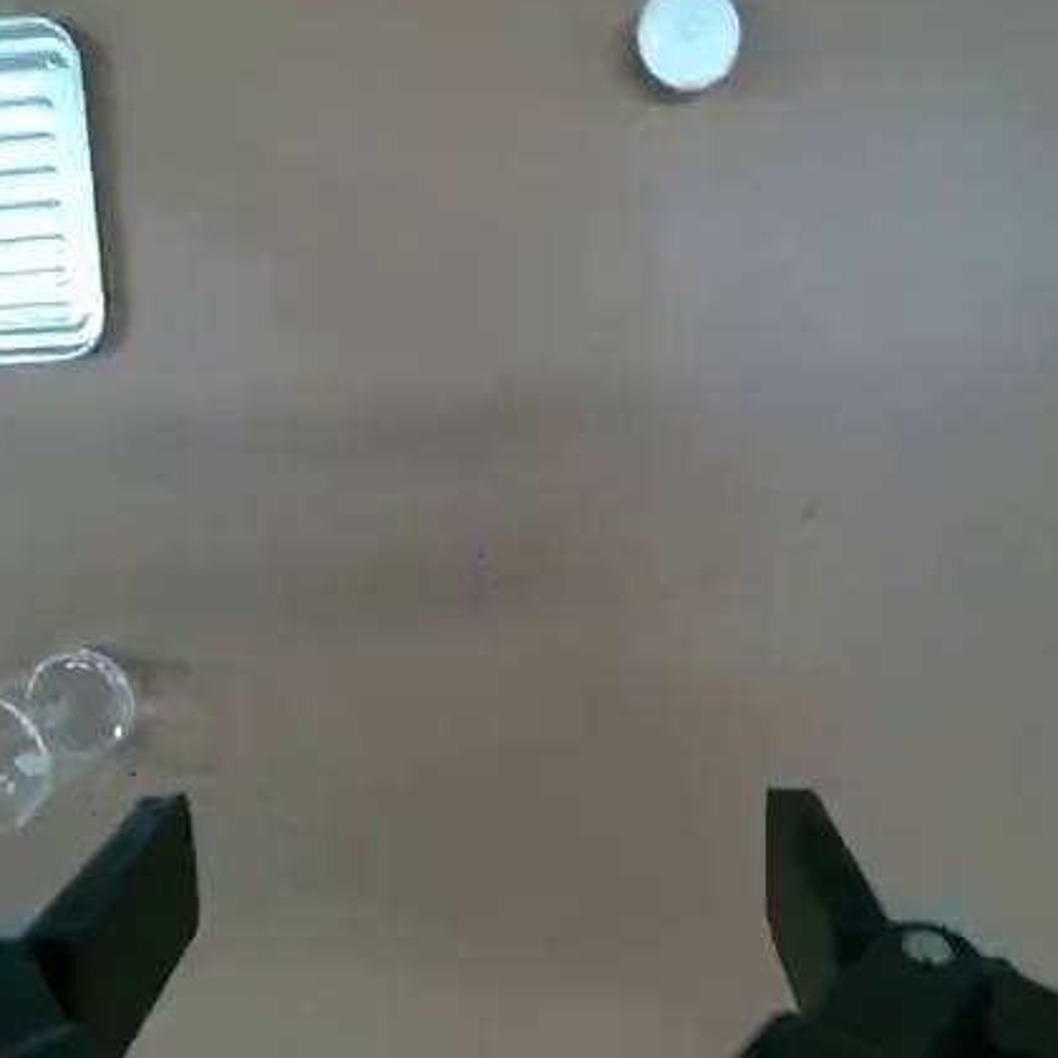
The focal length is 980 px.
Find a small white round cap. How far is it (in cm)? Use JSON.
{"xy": [688, 39], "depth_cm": 49.2}
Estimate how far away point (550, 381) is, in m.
0.558
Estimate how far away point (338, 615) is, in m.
0.594
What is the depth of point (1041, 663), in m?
0.541
